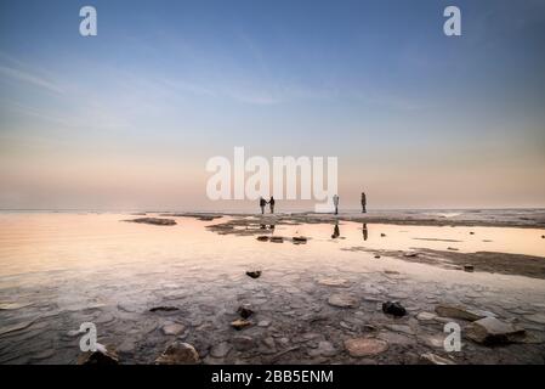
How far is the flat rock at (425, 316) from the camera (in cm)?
327.2
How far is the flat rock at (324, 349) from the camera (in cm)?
246.7
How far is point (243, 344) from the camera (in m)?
2.619
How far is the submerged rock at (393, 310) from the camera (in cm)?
336.3
